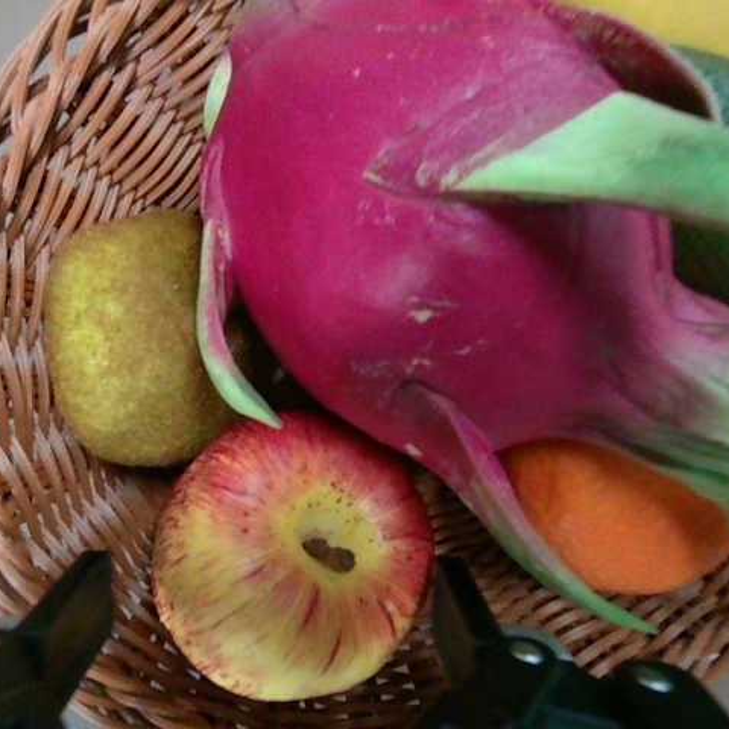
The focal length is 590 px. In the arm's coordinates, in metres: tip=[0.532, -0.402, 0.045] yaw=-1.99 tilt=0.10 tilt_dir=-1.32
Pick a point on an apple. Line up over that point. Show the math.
Apple: at (269, 609)
Where the gripper would land: (273, 593)
Error right in the image ≈ -0.001 m
Error up in the image ≈ 0.012 m (measured parallel to the ground, though from here the point appears below the landing spot)
Image right, in the arm's axes = (cos(yaw), sin(yaw)) = (cos(-1.99), sin(-1.99)) = (-0.407, -0.913)
Image up, in the arm's axes = (-sin(yaw), cos(yaw)) = (0.913, -0.407)
Move = error right * image right + error up * image up = -0.001 * (-0.407, -0.913) + 0.012 * (0.913, -0.407) = (0.011, -0.004) m
Goal = tip + move = (0.532, -0.402) + (0.011, -0.004) = (0.543, -0.406) m
Length of the move = sqrt(0.011^2 + (-0.004)^2) = 0.012 m
Lined up before moving (within 0.02 m)? 0.012 < 0.02, so yes
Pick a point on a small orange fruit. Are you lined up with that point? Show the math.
Small orange fruit: at (609, 509)
Where the gripper would land: (273, 593)
Error right in the image ≈ 0.082 m
Error up in the image ≈ 0.027 m
Image right, in the arm's axes = (cos(yaw), sin(yaw)) = (cos(-1.99), sin(-1.99)) = (-0.407, -0.913)
Image up, in the arm's axes = (-sin(yaw), cos(yaw)) = (0.913, -0.407)
Move = error right * image right + error up * image up = 0.082 * (-0.407, -0.913) + 0.027 * (0.913, -0.407) = (-0.009, -0.086) m
Goal = tip + move = (0.532, -0.402) + (-0.009, -0.086) = (0.523, -0.488) m
Length of the move = sqrt((-0.009)^2 + (-0.086)^2) = 0.086 m
Lined up (within 0.02 m)? 0.086 >= 0.02, so no
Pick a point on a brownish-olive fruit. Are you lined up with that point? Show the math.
Brownish-olive fruit: at (132, 336)
Where the gripper would land: (273, 593)
Error right in the image ≈ -0.032 m
Error up in the image ≈ 0.071 m
Image right, in the arm's axes = (cos(yaw), sin(yaw)) = (cos(-1.99), sin(-1.99)) = (-0.407, -0.913)
Image up, in the arm's axes = (-sin(yaw), cos(yaw)) = (0.913, -0.407)
Move = error right * image right + error up * image up = -0.032 * (-0.407, -0.913) + 0.071 * (0.913, -0.407) = (0.078, 0.000) m
Goal = tip + move = (0.532, -0.402) + (0.078, 0.000) = (0.610, -0.402) m
Length of the move = sqrt(0.078^2 + 0.000^2) = 0.078 m
Lined up (within 0.02 m)? 0.078 >= 0.02, so no
